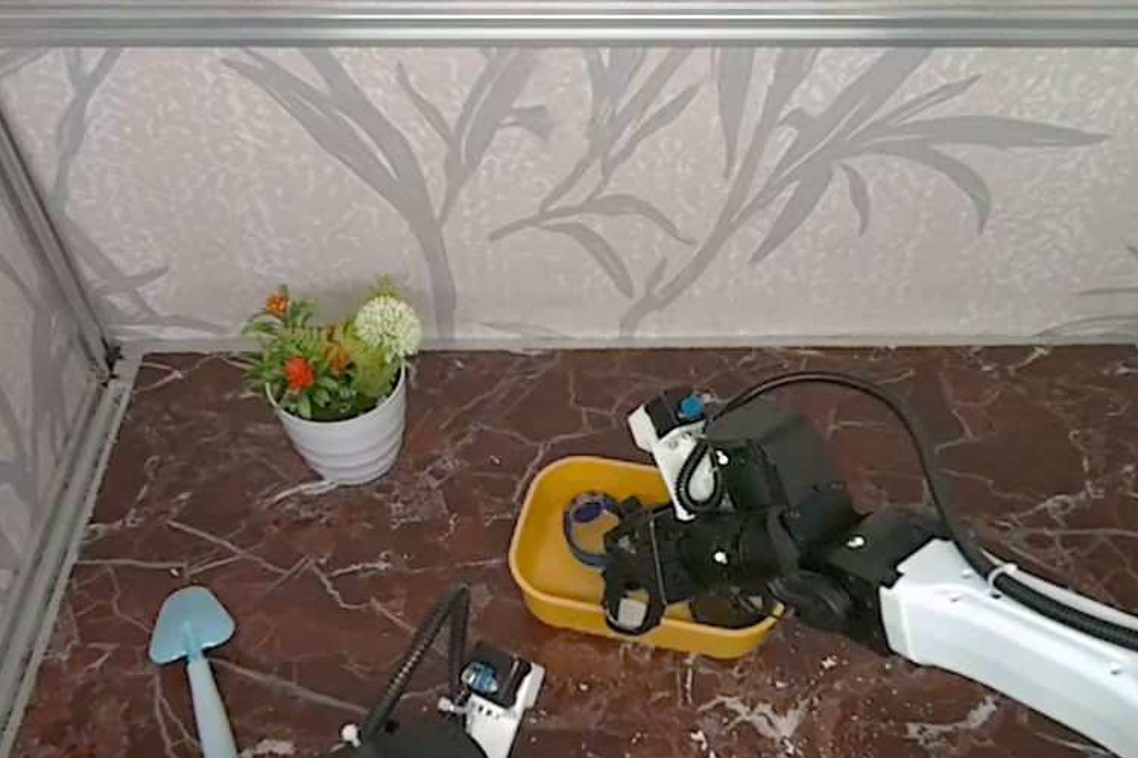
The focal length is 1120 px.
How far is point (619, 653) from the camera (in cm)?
99.4
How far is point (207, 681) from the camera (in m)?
0.954
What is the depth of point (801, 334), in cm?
127.1
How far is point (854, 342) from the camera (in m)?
1.267
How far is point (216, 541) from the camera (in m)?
1.073
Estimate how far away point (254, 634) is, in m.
1.009
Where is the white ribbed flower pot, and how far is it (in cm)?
(360, 445), 106.4 cm
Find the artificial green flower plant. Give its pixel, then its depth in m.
(318, 368), 1.005 m
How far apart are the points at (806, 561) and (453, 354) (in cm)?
64.9
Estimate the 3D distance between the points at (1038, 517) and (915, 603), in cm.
55.6
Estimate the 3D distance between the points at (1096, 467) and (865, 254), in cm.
32.0
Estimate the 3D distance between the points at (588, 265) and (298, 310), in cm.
32.8
